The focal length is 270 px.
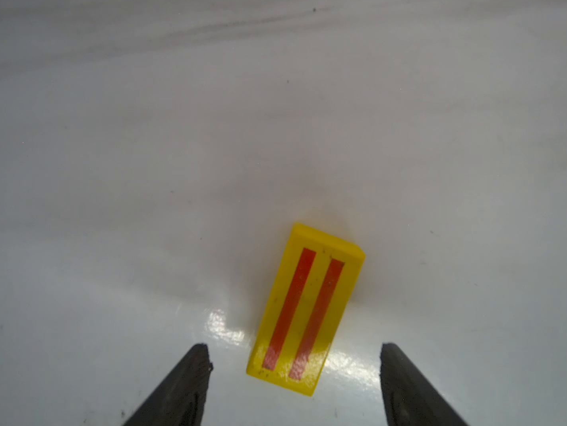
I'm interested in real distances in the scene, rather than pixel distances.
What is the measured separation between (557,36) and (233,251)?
0.475ft

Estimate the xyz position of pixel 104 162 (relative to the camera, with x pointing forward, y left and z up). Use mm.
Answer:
(110, 71, 19)

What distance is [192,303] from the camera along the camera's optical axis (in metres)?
0.117

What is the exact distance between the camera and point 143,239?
114 millimetres

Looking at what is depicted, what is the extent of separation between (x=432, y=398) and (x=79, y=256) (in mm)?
136

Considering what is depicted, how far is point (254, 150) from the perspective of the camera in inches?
4.16

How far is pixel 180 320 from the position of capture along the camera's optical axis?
0.388 ft

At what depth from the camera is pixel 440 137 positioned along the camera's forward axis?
0.101m

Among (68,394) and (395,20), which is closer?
(395,20)

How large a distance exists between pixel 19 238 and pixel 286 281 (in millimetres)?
113

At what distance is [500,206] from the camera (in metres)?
0.103

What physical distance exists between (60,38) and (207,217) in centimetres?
8.3

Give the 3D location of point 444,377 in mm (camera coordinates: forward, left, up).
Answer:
(116, -71, -68)

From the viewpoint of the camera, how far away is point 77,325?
12.1 centimetres

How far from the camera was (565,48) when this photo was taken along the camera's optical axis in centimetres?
9.3

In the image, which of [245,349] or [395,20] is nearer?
[395,20]

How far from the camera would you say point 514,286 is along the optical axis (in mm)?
108

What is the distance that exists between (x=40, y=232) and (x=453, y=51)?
177 millimetres

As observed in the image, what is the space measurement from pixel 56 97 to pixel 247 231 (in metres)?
0.088

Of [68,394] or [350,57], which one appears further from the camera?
[68,394]

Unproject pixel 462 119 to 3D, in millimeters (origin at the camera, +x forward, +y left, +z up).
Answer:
(99, -69, 34)
